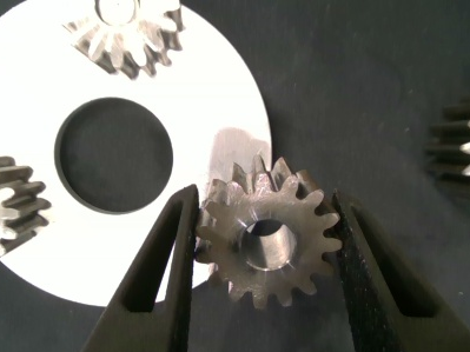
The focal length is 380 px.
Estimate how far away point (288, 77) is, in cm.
17.6
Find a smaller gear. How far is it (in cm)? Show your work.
Position in the image: (126, 33)
Edges: (73, 39), (178, 39)
Size in the image = 178 − 73 = 105 px
True size ≈ 4.1 cm
Distance from the camera = focal length × true size / size in the image = 380 × 4.1 / 105 = 14.8 cm
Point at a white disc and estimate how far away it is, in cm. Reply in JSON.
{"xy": [26, 80], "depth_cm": 16.0}
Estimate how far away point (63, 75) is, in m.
0.161
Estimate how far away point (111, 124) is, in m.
0.171
